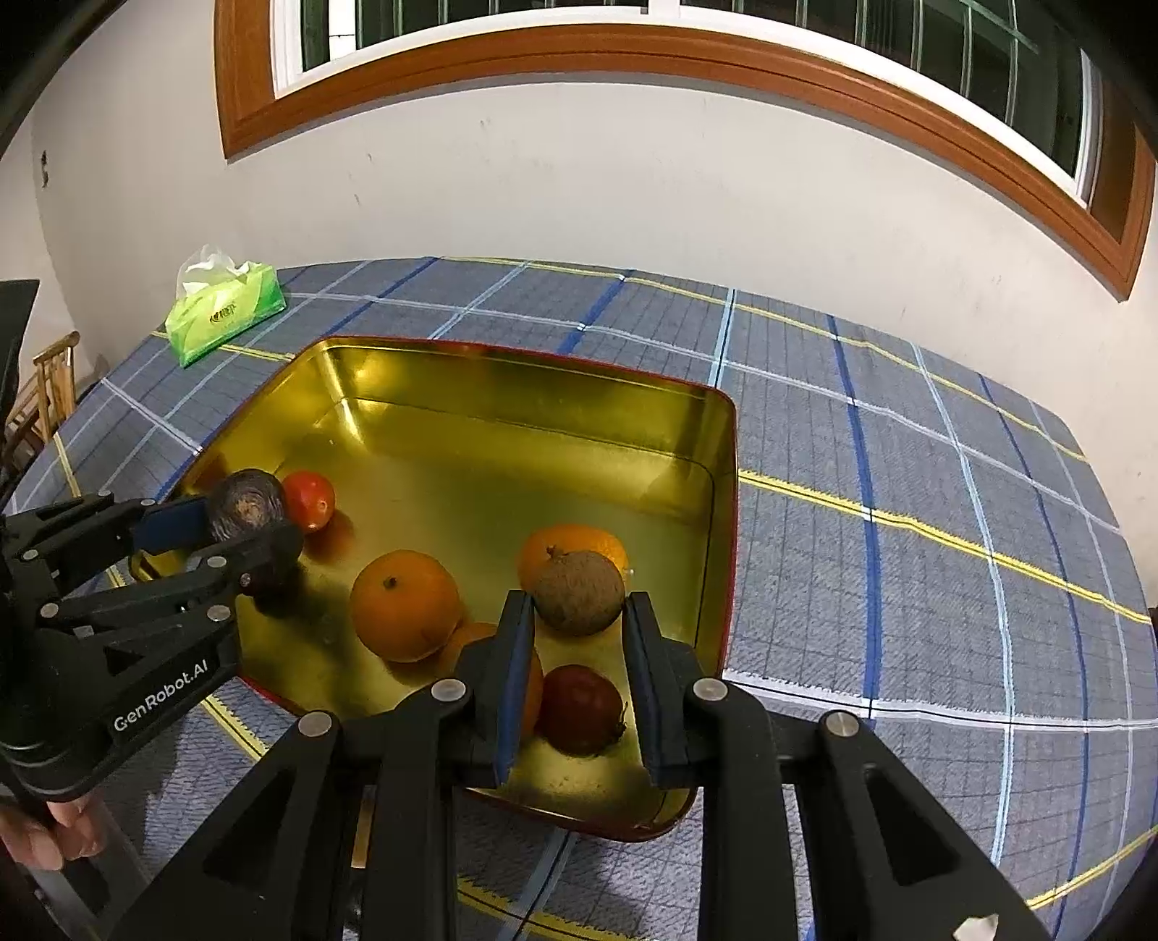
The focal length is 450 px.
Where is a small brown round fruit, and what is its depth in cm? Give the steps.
Position in the image: (577, 593)
Edges: (569, 553), (589, 634)
Size in pixels = √((589 − 569)² + (634 − 553)²) = 83 px
Actual size ≈ 2.2 cm
Depth = focal length × actual size ÷ size in pixels = 450 × 2.2 ÷ 83 = 11.9 cm
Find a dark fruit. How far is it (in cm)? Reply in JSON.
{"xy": [247, 501], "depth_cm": 13.8}
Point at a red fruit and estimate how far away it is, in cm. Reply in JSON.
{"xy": [311, 501], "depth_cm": 17.7}
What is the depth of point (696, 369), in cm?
28.7
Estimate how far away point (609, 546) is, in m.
0.155
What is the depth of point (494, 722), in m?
0.070
